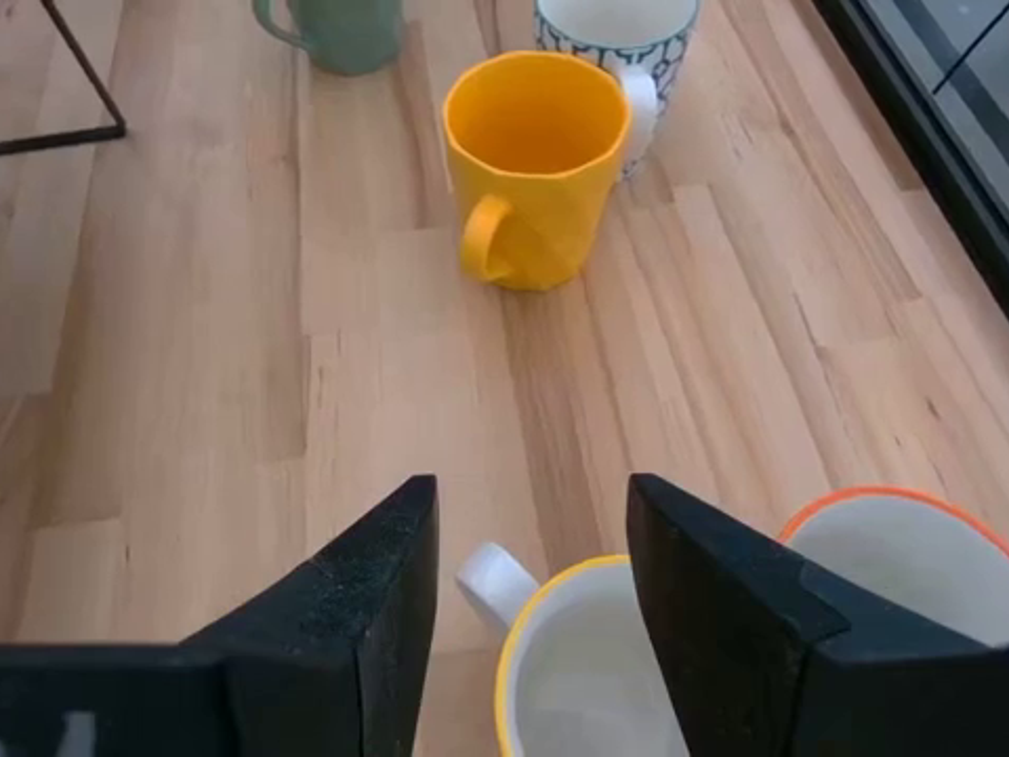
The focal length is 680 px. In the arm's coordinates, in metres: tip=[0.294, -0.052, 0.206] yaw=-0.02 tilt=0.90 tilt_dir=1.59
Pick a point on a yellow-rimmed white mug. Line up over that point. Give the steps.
Yellow-rimmed white mug: pixel (598, 663)
Where the gripper would land: (531, 634)
Error right in the picture: about 0.025 m
Error up in the picture: about -0.001 m
Picture right, in the arm's axes = (cos(yaw), sin(yaw)) = (cos(-0.02), sin(-0.02)) = (1.000, -0.020)
Picture up, in the arm's axes = (-sin(yaw), cos(yaw)) = (0.020, 1.000)
Move = error right * picture right + error up * picture up = 0.025 * (1.000, -0.020) + (-0.001) * (0.020, 1.000) = (0.025, -0.002) m
Target = tip + move = (0.294, -0.052) + (0.025, -0.002) = (0.319, -0.054) m
Length of the move = sqrt(0.025^2 + (-0.002)^2) = 0.025 m
Lined up before the move (within 0.02 m)? 0.025 >= 0.02, so no
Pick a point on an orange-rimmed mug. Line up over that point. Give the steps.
Orange-rimmed mug: pixel (902, 579)
Where the gripper would land: (531, 634)
Error right in the picture: about 0.128 m
Error up in the picture: about 0.022 m
Picture right, in the arm's axes = (cos(yaw), sin(yaw)) = (cos(-0.02), sin(-0.02)) = (1.000, -0.020)
Picture up, in the arm's axes = (-sin(yaw), cos(yaw)) = (0.020, 1.000)
Move = error right * picture right + error up * picture up = 0.128 * (1.000, -0.020) + 0.022 * (0.020, 1.000) = (0.128, 0.019) m
Target = tip + move = (0.294, -0.052) + (0.128, 0.019) = (0.422, -0.033) m
Length of the move = sqrt(0.128^2 + 0.019^2) = 0.129 m
Lined up before the move (within 0.02 m)? 0.129 >= 0.02, so no
